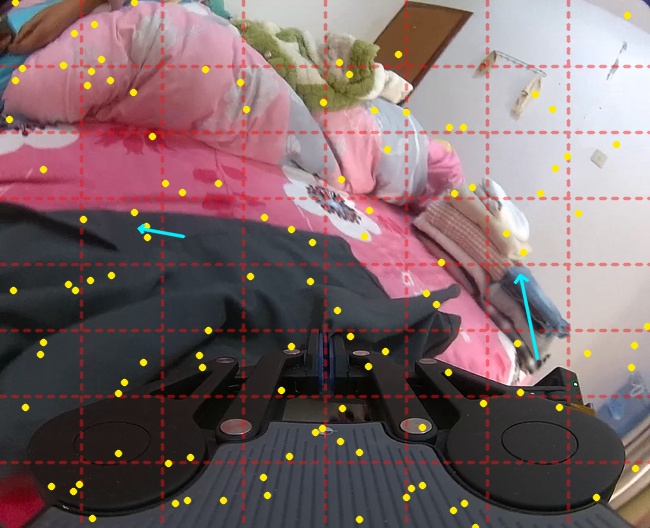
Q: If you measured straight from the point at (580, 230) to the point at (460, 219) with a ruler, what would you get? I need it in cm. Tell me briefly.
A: I'd say 102.5 cm.
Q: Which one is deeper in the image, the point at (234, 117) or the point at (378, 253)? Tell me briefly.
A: The point at (378, 253) is more distant.
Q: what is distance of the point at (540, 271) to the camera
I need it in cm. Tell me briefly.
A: That's 128.6 cm.
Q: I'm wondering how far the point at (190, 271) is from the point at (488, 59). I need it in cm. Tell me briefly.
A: It comes to 219.9 cm.
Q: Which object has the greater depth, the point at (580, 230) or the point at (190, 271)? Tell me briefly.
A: The point at (580, 230) is the more distant one.
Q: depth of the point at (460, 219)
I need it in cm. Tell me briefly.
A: About 72.0 cm from the camera.
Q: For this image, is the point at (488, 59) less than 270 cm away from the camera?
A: yes
